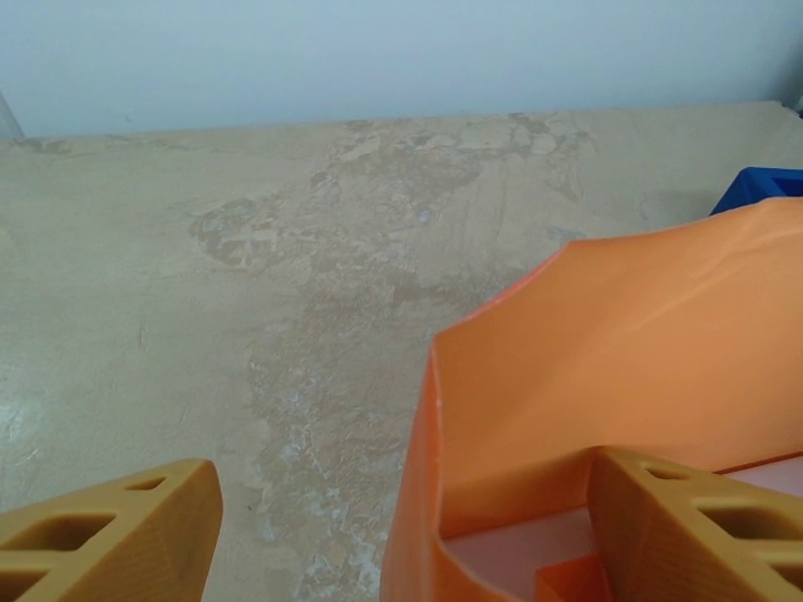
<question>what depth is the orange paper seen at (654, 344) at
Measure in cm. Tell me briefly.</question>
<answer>It's 8.7 cm away.</answer>
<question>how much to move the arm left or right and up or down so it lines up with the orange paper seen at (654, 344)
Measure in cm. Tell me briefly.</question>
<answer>4.5 cm right and 2.6 cm up, then it's aligned.</answer>
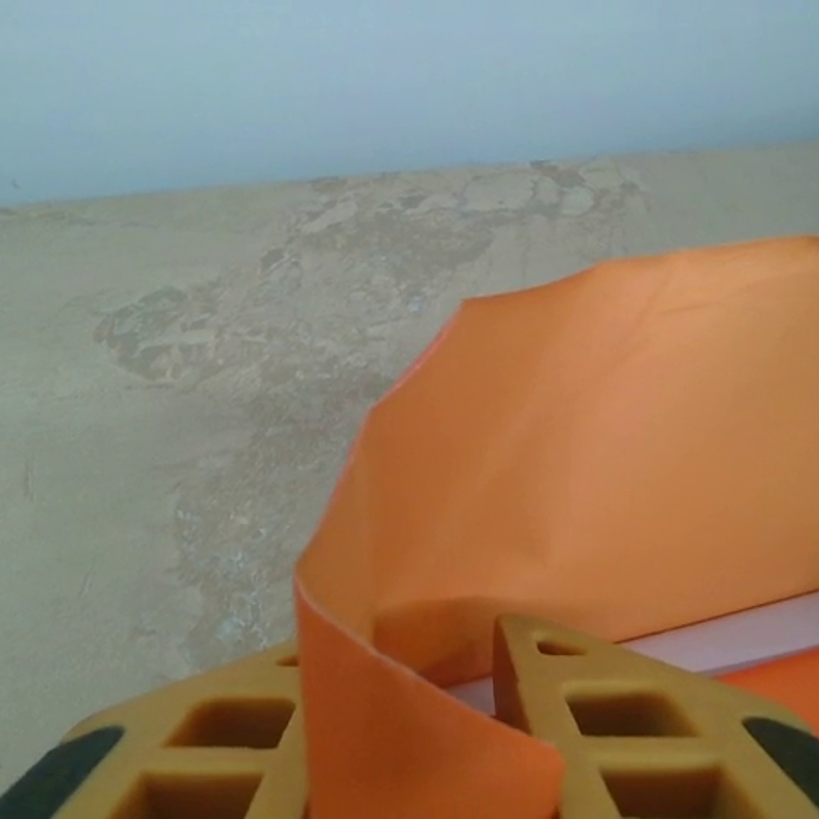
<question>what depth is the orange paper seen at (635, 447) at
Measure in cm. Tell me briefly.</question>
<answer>It's 9.4 cm away.</answer>
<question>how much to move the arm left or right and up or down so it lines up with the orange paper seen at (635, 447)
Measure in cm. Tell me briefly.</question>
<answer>2.9 cm right and 2.5 cm up, then it's aligned.</answer>
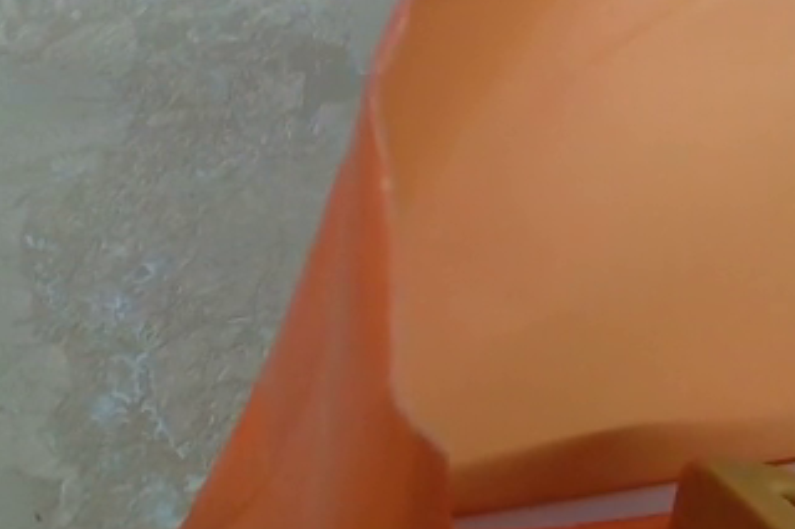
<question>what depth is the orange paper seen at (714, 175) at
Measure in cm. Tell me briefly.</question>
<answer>It's 9.1 cm away.</answer>
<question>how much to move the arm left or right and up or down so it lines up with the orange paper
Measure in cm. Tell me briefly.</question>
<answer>4.0 cm right and 3.0 cm up, then it's aligned.</answer>
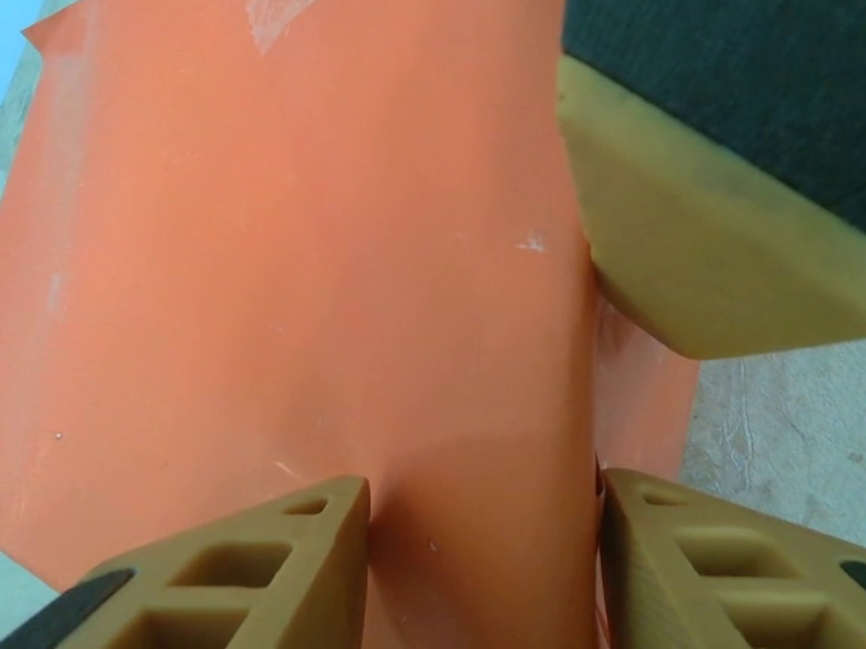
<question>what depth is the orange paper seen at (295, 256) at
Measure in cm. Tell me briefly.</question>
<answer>It's 11.1 cm away.</answer>
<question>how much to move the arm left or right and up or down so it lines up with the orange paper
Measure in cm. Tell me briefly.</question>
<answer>3.5 cm left and 2.8 cm up, then it's aligned.</answer>
